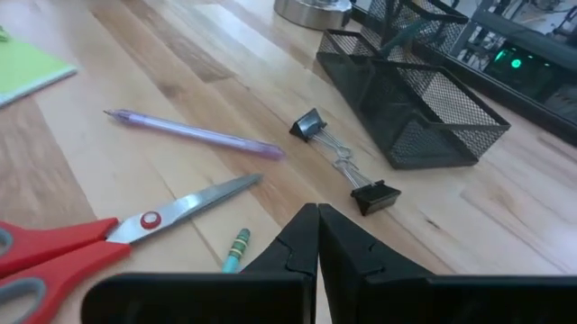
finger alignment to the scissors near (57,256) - 127 millimeters left; 39 millimeters down
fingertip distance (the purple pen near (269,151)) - 131 millimeters
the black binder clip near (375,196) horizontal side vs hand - right
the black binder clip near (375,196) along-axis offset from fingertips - 99 millimeters
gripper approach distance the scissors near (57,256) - 24 millimeters
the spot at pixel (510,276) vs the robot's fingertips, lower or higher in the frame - lower
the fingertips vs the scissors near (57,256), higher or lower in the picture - higher
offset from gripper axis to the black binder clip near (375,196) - 53 millimeters right; 43 millimeters down
